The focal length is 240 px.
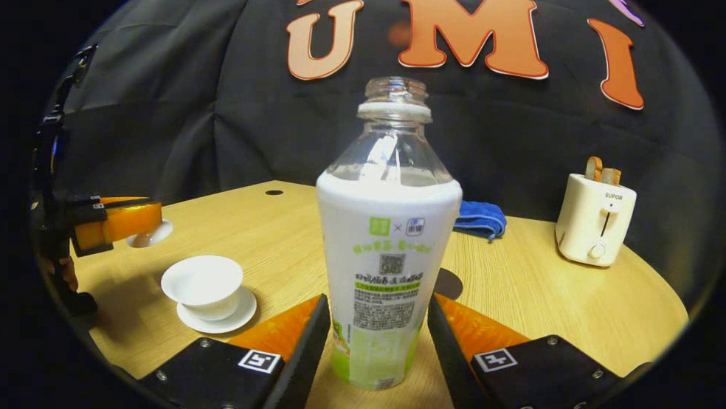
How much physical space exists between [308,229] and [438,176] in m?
0.393

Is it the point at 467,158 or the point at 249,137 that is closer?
the point at 467,158

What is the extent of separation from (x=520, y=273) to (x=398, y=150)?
1.120 ft

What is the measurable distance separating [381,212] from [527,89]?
54.5 cm

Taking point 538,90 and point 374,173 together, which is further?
point 538,90

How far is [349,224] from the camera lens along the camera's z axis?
0.090 m

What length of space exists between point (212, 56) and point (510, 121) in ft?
3.595

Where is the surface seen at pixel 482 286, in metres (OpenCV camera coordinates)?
(0.163, 0.130, 0.278)

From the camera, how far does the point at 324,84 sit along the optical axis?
0.594m

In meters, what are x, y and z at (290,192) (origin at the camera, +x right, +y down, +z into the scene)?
(-0.217, -0.040, 0.683)

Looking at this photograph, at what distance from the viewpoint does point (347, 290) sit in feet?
0.340

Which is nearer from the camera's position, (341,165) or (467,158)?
(341,165)

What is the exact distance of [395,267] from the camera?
0.092 m

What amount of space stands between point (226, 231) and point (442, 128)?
1.782 ft

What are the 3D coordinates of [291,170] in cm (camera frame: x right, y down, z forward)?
(-23.6, -12.4, 75.0)

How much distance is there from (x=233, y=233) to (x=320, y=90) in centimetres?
49.6

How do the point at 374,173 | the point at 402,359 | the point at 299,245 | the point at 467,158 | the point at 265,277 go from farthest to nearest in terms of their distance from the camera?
the point at 467,158 > the point at 299,245 > the point at 265,277 > the point at 402,359 > the point at 374,173

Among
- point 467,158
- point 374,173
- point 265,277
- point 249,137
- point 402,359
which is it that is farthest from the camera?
point 249,137

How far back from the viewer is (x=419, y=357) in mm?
174

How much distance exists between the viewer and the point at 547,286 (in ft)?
0.817

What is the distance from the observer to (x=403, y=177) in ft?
0.283

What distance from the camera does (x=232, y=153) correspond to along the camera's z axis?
2.683ft

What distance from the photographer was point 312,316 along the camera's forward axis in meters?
0.120
